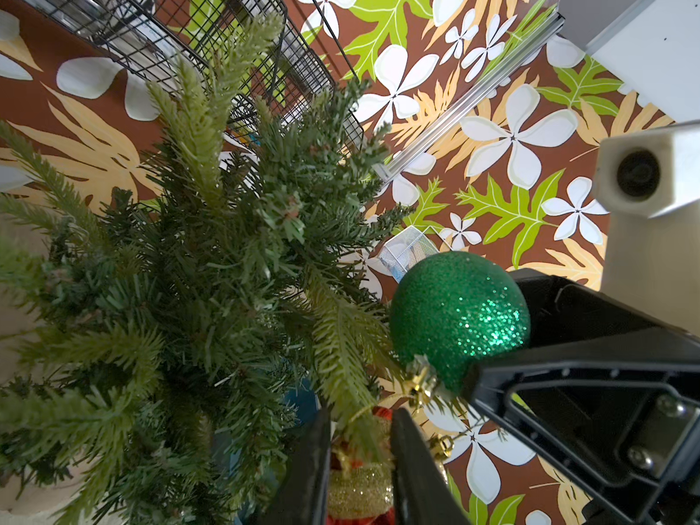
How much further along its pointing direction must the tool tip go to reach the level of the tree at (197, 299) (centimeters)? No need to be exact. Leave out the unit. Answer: 6
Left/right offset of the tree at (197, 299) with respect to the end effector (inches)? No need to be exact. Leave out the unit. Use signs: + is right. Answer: -3
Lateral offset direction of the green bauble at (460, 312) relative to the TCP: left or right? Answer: right
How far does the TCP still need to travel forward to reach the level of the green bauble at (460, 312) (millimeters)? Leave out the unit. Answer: 24
